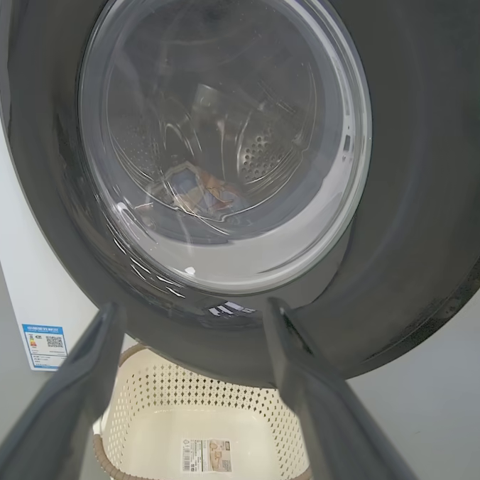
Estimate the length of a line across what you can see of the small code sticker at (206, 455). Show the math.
Physical span ≈ 7.3 cm
Edge pixels: (182, 455), (231, 455)
Span in the image = 231 − 182 = 49 px
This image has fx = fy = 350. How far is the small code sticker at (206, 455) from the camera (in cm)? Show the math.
Distance = focal length × physical span ÷ span in the image = 350 × 7.3 ÷ 49 = 52.1 cm
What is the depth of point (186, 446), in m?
0.523
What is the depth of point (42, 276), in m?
0.491
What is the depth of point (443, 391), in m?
0.652
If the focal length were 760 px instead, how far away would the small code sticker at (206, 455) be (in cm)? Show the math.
Distance = focal length × physical span ÷ span in the image = 760 × 7.3 ÷ 49 = 113.2 cm
